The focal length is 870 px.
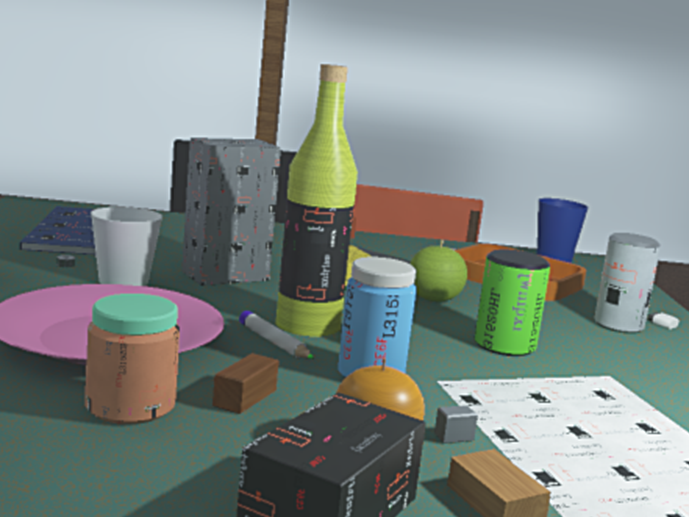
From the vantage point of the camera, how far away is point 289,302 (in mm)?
991

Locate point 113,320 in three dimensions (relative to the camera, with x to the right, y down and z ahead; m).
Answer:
(-0.186, 0.050, 0.720)

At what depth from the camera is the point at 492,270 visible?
982 mm

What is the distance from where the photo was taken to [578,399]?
89.0 centimetres

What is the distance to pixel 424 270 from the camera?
1.137m

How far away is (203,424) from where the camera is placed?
759mm

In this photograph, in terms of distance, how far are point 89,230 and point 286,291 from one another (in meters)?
0.444

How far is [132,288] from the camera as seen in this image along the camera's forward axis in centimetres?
102.3

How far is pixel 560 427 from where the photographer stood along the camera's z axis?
0.819 metres

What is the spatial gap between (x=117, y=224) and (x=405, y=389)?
0.495m

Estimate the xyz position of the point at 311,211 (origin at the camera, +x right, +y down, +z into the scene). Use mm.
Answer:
(-35, -51, 957)

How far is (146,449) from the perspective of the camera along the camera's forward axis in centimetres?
70.7

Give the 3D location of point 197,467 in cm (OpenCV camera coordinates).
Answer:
(-11.3, 16.2, 68.6)

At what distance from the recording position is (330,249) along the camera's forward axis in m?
0.971
